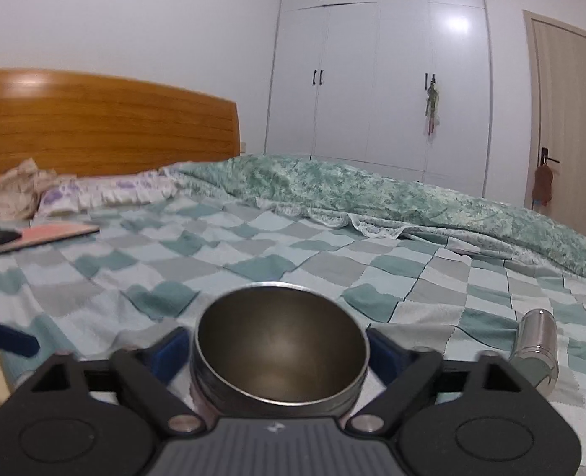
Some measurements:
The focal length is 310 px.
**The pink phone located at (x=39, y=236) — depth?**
Looks like 538 mm.

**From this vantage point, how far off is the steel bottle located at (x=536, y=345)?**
Its depth is about 231 mm.

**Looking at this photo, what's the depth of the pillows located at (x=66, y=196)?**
Estimated at 782 mm.

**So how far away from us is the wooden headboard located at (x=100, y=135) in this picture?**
1223 mm from the camera.

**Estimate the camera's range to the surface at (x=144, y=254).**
528 mm.

